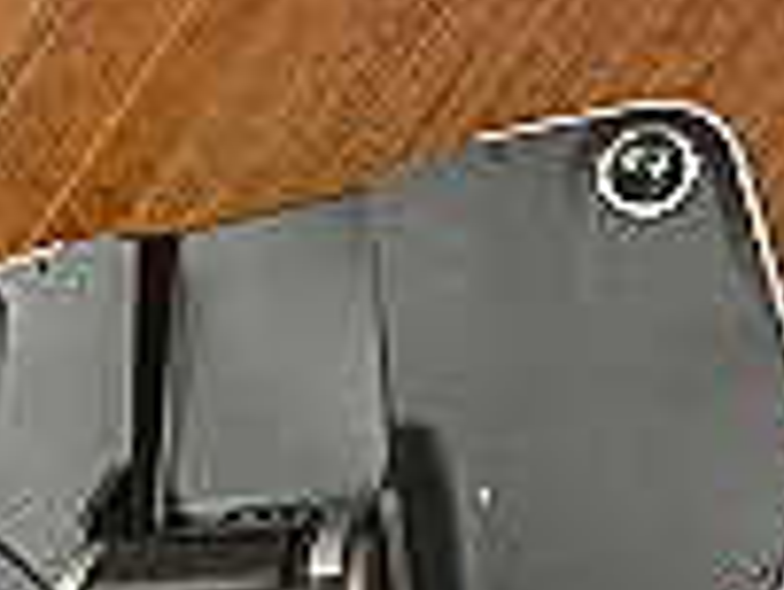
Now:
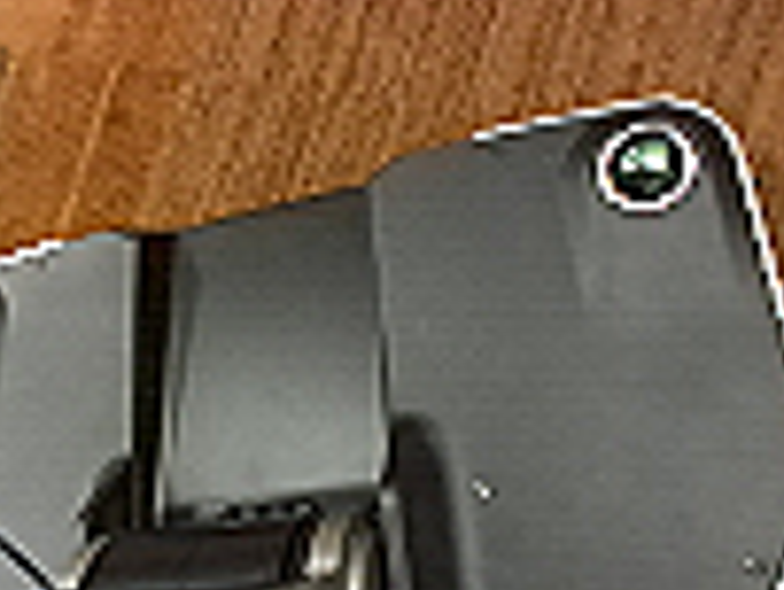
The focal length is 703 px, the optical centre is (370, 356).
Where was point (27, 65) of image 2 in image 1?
out of view
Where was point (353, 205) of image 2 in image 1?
on the gripper
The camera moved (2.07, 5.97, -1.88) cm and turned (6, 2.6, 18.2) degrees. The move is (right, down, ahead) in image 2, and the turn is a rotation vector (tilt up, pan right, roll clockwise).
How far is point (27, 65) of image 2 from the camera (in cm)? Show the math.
In image 1: out of view, so can't triangulate
Estimated depth ~ 89.4 cm
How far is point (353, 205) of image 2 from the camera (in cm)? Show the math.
In image 1: it moves with the camera, so can't triangulate
Estimated depth ~ 50.8 cm
